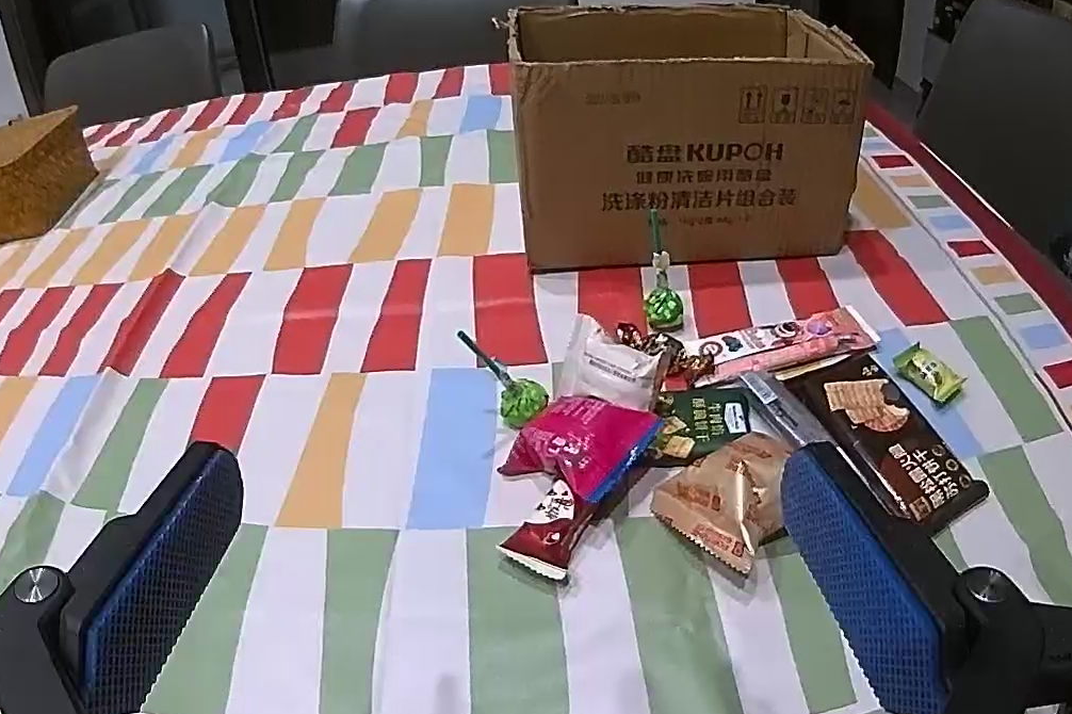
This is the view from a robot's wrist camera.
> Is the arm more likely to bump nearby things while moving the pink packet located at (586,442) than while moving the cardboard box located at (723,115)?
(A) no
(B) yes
A
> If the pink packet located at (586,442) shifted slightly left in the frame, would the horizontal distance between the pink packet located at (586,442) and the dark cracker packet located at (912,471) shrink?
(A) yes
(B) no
B
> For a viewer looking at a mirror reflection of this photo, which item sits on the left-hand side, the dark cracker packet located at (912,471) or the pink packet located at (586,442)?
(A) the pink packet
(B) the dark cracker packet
B
